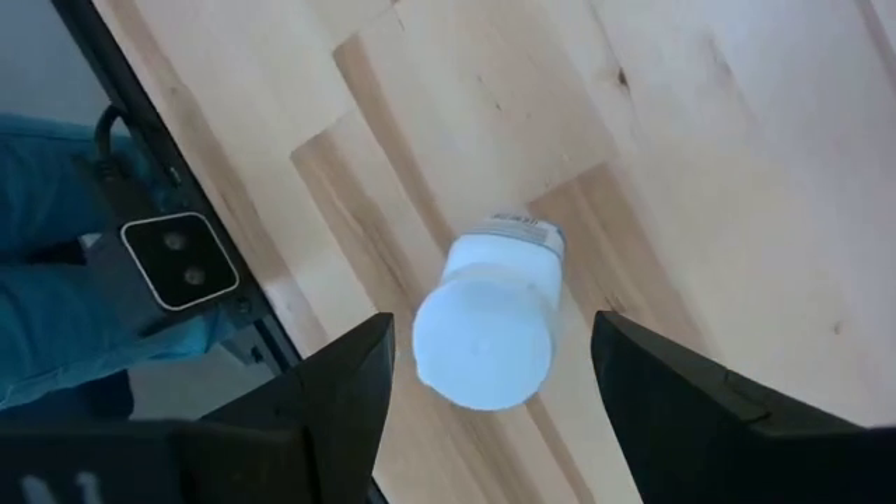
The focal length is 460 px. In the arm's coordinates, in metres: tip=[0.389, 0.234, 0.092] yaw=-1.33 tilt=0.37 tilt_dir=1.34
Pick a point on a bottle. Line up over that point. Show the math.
Bottle: pixel (483, 322)
Spot straight below the gripper: (509, 318)
Error right in the picture ≈ -0.007 m
Error up in the picture ≈ -0.001 m
Picture right, in the arm's axes = (cos(yaw), sin(yaw)) = (cos(-1.33), sin(-1.33)) = (0.238, -0.971)
Picture up, in the arm's axes = (-sin(yaw), cos(yaw)) = (0.971, 0.238)
Move = error right × picture right + error up × picture up = -0.007 × (0.238, -0.971) + (-0.001) × (0.971, 0.238) = (-0.003, 0.007) m
New position = tip + move = (0.389, 0.234) + (-0.003, 0.007) = (0.386, 0.241) m
Distance to move = √((-0.003)² + 0.007²) = 0.008 m
Already lined up (within 0.02 m)? 0.008 < 0.02, so yes
